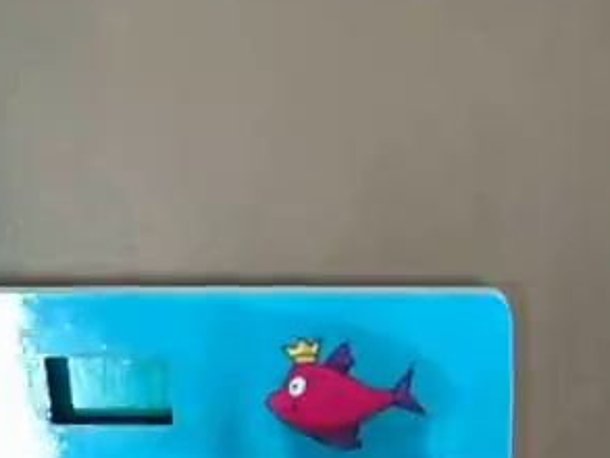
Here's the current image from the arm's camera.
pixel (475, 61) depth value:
15 cm
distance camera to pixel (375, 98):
16 cm
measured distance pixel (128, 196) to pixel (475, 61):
7 cm
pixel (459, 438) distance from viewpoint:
16 cm
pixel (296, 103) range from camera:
16 cm
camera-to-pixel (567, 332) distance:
16 cm
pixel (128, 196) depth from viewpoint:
17 cm
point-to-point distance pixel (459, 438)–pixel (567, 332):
3 cm
